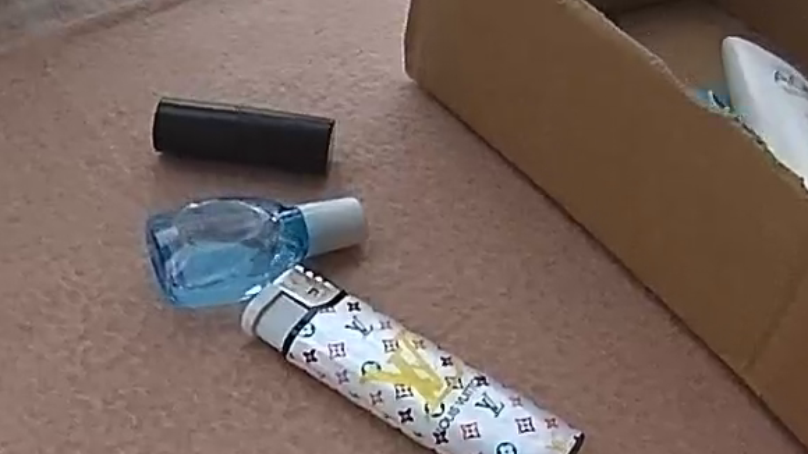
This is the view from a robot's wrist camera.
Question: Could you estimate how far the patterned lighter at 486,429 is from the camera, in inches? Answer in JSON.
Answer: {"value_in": 7.0}

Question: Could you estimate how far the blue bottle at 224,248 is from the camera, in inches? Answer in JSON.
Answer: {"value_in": 8.0}

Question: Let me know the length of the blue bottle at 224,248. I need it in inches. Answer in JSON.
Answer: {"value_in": 2.2}

